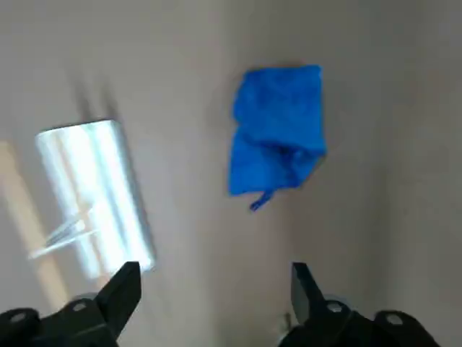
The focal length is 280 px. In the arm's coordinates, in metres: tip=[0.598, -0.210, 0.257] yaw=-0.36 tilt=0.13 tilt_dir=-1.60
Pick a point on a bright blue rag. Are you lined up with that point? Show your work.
Bright blue rag: pixel (279, 144)
Where the gripper would land: (221, 168)
Gap right in the picture: about 0.082 m
Gap up in the picture: about 0.036 m
Picture right, in the arm's axes = (cos(yaw), sin(yaw)) = (cos(-0.36), sin(-0.36)) = (0.936, -0.352)
Picture up, in the arm's axes = (-sin(yaw), cos(yaw)) = (0.352, 0.936)
Move = gap right * picture right + gap up * picture up = 0.082 * (0.936, -0.352) + 0.036 * (0.352, 0.936) = (0.089, 0.005) m
New position = tip + move = (0.598, -0.210) + (0.089, 0.005) = (0.687, -0.205) m
Distance to move = sqrt(0.089^2 + 0.005^2) = 0.089 m
Lined up (within 0.02 m)? 0.089 >= 0.02, so no
